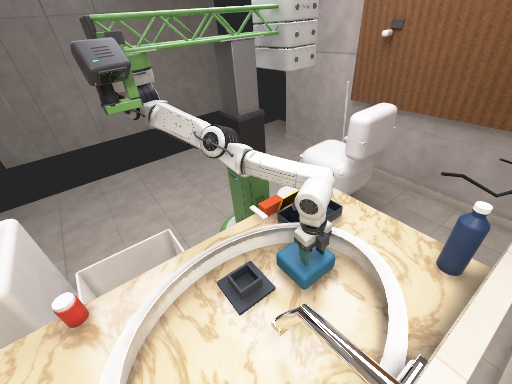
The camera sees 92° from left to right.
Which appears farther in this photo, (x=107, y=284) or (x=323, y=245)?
(x=107, y=284)

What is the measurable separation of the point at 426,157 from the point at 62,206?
12.588ft

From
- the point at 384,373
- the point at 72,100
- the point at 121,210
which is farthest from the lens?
the point at 72,100

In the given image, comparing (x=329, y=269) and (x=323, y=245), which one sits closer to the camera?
(x=323, y=245)

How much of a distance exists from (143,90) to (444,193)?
264.4cm

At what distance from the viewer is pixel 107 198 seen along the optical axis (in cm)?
285.3

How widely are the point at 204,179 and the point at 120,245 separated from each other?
1192 millimetres

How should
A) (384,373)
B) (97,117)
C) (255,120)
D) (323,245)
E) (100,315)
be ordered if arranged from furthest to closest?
(97,117), (255,120), (100,315), (323,245), (384,373)

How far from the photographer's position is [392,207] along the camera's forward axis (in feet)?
7.752

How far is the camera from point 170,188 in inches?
115.37

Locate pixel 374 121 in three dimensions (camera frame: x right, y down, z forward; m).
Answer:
(0.807, -0.480, 1.689)

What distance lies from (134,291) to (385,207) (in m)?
2.279

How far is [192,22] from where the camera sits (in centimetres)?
436.4

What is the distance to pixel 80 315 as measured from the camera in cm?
68.1

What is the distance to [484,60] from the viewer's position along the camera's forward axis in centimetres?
172.0

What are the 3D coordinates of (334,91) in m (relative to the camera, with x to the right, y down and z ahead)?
(0.905, -1.159, 2.861)

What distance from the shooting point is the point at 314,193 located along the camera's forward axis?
0.556 metres

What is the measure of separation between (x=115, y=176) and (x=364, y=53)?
3.223 m

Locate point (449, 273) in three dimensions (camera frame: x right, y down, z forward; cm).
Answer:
(56.9, 23.9, 72.9)

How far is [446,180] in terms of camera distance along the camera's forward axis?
2276 millimetres

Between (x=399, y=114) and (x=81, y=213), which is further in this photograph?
(x=81, y=213)

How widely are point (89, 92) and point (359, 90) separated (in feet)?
13.049

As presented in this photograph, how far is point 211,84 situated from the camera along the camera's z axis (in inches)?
198.47
